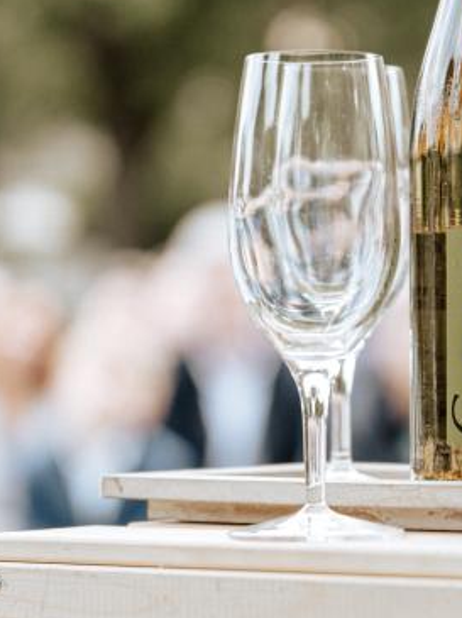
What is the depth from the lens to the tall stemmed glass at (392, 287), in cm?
106.0
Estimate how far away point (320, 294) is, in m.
0.98
